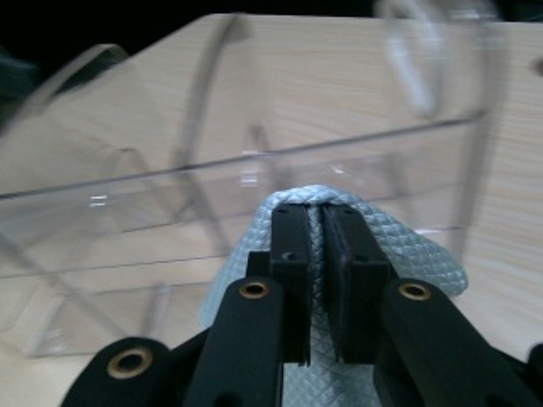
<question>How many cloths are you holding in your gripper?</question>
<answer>I'm holding one cloth.</answer>
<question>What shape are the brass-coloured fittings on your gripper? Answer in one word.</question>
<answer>Round</answer>
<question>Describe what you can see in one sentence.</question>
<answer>My black gripper is pinching a light blue textured cloth in front of a clear plastic rack or container on a pale wood-grain surface.</answer>
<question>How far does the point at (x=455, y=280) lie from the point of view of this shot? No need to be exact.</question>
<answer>10 cm</answer>
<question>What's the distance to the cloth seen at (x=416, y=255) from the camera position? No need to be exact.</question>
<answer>10 cm</answer>
